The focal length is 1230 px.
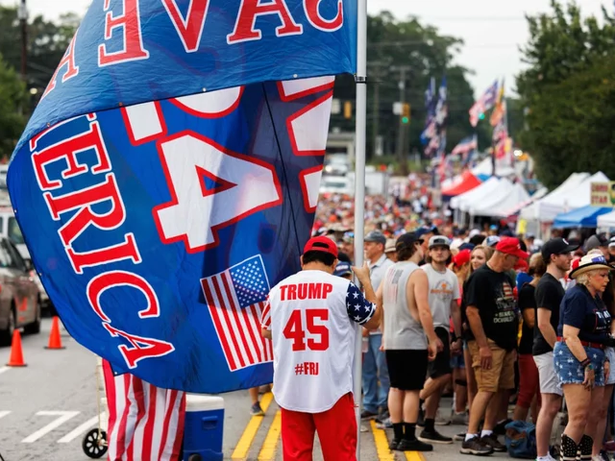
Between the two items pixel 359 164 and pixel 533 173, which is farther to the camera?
pixel 533 173

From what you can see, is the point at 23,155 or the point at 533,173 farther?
the point at 533,173

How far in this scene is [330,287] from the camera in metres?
7.28

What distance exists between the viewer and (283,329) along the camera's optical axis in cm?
736

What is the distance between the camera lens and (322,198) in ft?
258

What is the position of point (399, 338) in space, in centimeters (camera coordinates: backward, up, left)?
(-1074, -94, -80)

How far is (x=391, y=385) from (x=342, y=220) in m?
27.1

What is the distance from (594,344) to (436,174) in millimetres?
55468

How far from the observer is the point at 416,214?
171ft

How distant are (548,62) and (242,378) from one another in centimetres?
3472

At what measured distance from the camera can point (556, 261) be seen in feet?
32.0

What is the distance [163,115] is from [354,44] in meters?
1.43

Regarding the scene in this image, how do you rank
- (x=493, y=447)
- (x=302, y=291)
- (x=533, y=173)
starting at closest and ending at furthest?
(x=302, y=291)
(x=493, y=447)
(x=533, y=173)

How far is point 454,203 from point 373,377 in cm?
2972

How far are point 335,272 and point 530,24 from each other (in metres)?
33.3

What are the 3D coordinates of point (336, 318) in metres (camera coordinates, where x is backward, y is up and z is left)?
(-7.30, -0.52, -0.17)

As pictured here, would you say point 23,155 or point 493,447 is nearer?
point 23,155

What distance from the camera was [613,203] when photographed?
2223 cm

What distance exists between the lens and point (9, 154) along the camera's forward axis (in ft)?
169

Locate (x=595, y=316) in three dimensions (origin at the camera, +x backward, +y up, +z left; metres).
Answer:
(-8.92, -0.62, -2.08)

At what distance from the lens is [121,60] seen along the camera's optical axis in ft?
25.2

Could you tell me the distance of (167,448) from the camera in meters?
8.99

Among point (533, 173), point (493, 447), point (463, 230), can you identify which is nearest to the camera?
point (493, 447)
